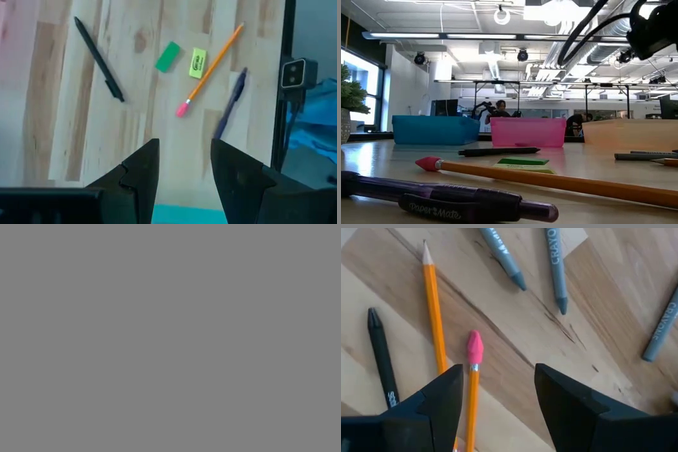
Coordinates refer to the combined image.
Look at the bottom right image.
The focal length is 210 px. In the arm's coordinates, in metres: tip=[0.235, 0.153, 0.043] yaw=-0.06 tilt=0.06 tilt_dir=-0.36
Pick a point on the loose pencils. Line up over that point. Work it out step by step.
Loose pencils: pixel (435, 304)
Spot straight below the gripper: (492, 335)
Error right in the picture ≈ -0.040 m
Error up in the picture ≈ 0.026 m
Picture right, in the arm's axes = (cos(yaw), sin(yaw)) = (cos(-0.06), sin(-0.06)) = (0.998, -0.060)
Picture up, in the arm's axes = (-sin(yaw), cos(yaw)) = (0.060, 0.998)
Move = error right · picture right + error up · picture up = -0.040 · (0.998, -0.060) + 0.026 · (0.060, 0.998) = (-0.038, 0.028) m
Target = tip + move = (0.235, 0.153) + (-0.038, 0.028) = (0.197, 0.181) m
Distance to move = √((-0.038)² + 0.028²) = 0.047 m
Lined up to begin with (within 0.02 m)? 0.047 ≥ 0.02, so no
